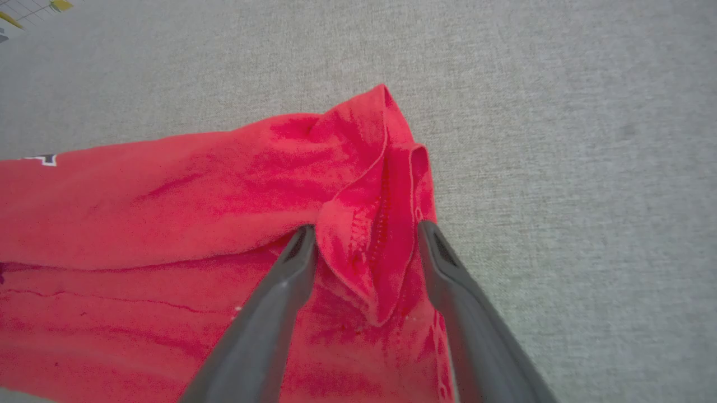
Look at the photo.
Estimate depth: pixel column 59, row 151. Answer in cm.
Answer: 18.6cm
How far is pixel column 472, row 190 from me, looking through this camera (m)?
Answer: 0.119m
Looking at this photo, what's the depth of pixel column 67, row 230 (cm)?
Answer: 15.0cm
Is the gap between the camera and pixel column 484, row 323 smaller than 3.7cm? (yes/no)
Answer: no
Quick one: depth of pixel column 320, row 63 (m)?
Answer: 0.156m
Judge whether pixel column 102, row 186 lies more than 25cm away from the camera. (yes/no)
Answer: no
